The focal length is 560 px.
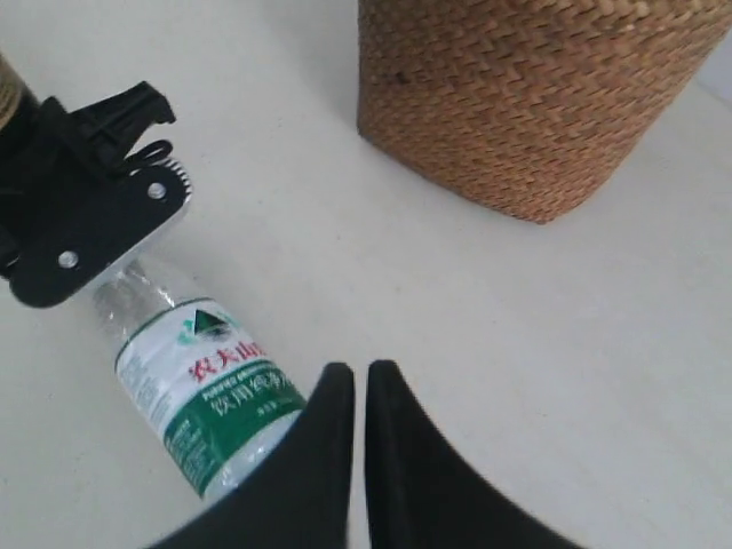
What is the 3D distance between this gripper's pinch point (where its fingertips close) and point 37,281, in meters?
0.159

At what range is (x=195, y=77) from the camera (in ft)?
1.552

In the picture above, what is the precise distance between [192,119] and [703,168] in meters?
0.402

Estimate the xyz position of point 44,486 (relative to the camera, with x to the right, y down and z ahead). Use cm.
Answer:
(-18.3, 13.5, 32.4)

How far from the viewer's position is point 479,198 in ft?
1.302

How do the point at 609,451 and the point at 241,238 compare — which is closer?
the point at 609,451

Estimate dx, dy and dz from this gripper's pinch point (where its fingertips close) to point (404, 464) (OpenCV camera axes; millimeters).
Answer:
(6, -2, -42)

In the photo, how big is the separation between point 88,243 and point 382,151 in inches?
9.97

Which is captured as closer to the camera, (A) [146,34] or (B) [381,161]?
(B) [381,161]

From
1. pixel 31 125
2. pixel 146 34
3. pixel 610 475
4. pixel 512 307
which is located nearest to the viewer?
pixel 31 125

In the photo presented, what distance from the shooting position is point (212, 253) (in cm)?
39.6

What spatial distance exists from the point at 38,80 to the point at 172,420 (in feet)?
1.102

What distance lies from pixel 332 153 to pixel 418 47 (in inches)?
5.88

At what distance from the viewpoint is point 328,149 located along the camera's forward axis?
1.446 feet

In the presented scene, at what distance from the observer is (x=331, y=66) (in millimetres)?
482

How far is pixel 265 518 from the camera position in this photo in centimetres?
6.4

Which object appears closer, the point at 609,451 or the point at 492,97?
the point at 492,97

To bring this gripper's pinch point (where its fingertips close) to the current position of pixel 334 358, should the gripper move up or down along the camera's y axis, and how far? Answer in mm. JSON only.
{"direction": "down", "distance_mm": 38}

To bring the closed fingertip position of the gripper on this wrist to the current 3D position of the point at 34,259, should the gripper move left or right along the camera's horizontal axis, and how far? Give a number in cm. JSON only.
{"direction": "left", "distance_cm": 12.5}

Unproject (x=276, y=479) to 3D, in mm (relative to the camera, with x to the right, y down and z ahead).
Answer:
(-11, 30, 74)

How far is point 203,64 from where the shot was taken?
480mm

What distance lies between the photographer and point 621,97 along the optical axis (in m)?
0.290

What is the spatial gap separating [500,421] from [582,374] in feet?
0.207

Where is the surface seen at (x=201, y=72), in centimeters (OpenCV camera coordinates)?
(-13.6, -14.9, 47.6)

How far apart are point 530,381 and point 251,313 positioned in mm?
186

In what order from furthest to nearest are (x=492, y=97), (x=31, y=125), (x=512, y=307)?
(x=512, y=307)
(x=492, y=97)
(x=31, y=125)

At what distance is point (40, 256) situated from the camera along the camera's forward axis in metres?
0.217
